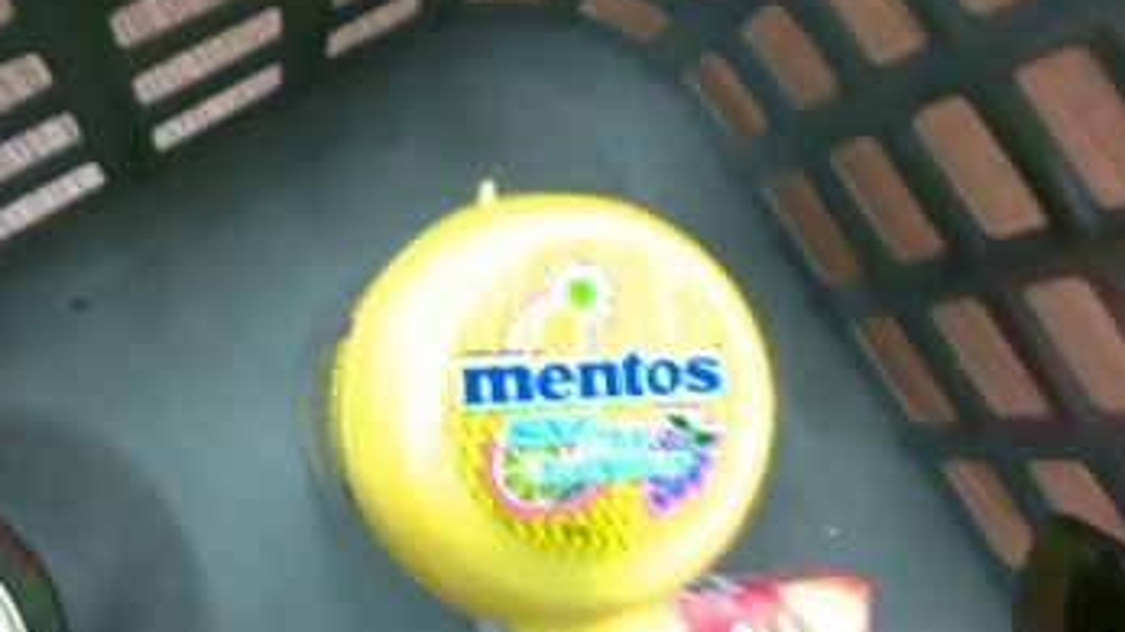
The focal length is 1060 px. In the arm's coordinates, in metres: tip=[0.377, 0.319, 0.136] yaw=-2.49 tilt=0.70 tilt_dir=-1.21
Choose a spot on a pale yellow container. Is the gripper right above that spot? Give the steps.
Pale yellow container: at (552, 380)
Spot straight below the gripper: (429, 542)
Offset right in the picture ≈ 0.014 m
Offset up in the picture ≈ 0.018 m
Picture right, in the arm's axes = (cos(yaw), sin(yaw)) = (cos(-2.49), sin(-2.49)) = (-0.795, -0.606)
Picture up, in the arm's axes = (-sin(yaw), cos(yaw)) = (0.606, -0.795)
Move = offset right * picture right + offset up * picture up = 0.014 * (-0.795, -0.606) + 0.018 * (0.606, -0.795) = (0.000, -0.023) m
Target = tip + move = (0.377, 0.319) + (0.000, -0.023) = (0.377, 0.296) m
Length of the move = sqrt(0.000^2 + (-0.023)^2) = 0.023 m
Lined up (within 0.02 m)? 0.023 >= 0.02, so no
